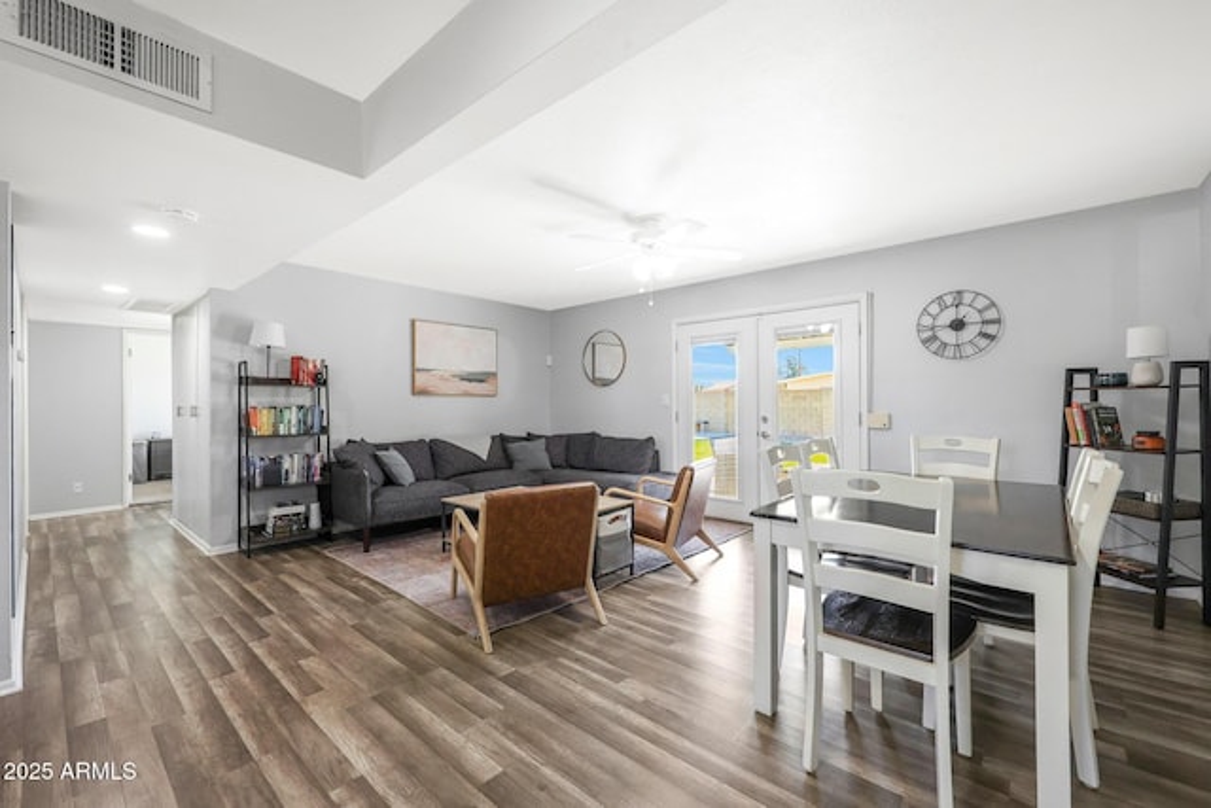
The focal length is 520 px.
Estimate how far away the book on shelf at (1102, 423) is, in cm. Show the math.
Edges: (1104, 404), (1104, 448)
Physical span ≈ 27.0 cm
Span in the image = 448 − 404 = 44 px
Depth = focal length × physical span / span in the image = 520 × 27.0 / 44 = 319.1 cm
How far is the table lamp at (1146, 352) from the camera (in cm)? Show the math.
Edges: (1146, 325), (1146, 387)
Physical span ≈ 36.2 cm
Span in the image = 387 − 325 = 62 px
Depth = focal length × physical span / span in the image = 520 × 36.2 / 62 = 303.6 cm
